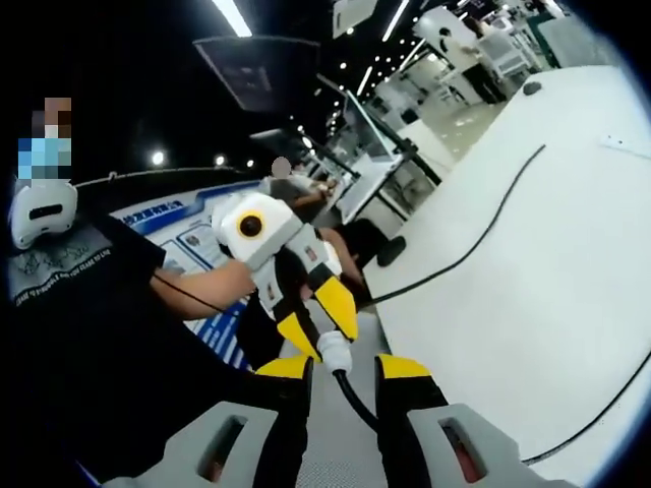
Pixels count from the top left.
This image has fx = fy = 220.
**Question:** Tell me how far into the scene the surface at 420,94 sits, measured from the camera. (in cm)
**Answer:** The depth is 367.0 centimetres.

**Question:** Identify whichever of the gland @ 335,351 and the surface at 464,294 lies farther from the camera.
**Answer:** My answer is the surface at 464,294.

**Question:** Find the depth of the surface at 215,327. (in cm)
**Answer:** About 138.4 centimetres from the camera.

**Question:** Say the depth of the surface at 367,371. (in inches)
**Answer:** Roughly 12.9 inches from the viewpoint.

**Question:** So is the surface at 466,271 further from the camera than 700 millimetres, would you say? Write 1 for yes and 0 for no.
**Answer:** 0

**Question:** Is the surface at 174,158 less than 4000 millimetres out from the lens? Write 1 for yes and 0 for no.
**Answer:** 1

